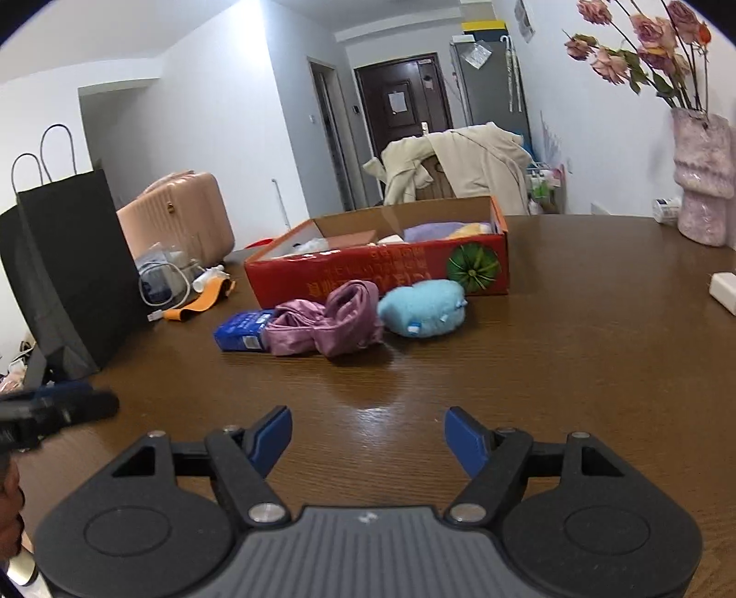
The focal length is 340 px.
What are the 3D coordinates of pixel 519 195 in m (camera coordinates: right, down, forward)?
(0.488, -0.449, 0.986)

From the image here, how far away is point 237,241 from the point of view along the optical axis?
318.2 centimetres

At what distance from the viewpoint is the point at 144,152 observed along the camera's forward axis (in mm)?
2815

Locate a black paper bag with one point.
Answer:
(69, 276)

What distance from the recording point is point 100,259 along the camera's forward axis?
0.46 m

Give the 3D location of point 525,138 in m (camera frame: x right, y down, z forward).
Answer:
(1.321, -1.660, 2.367)

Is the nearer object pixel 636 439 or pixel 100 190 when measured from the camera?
pixel 636 439

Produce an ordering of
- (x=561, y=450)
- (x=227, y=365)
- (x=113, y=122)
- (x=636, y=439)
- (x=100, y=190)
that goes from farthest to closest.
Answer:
(x=113, y=122) > (x=100, y=190) > (x=227, y=365) > (x=636, y=439) > (x=561, y=450)

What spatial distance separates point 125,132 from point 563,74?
4271 millimetres

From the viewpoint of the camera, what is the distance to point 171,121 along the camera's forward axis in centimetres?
255.7

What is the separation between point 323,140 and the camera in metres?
3.10

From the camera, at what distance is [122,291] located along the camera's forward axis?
20.50 inches

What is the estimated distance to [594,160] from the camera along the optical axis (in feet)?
3.50

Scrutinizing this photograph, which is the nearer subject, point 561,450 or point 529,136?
point 561,450

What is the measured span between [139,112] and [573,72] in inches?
158.40

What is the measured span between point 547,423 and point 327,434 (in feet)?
0.50

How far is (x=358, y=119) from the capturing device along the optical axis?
393.9cm

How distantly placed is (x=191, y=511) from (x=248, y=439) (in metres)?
0.05
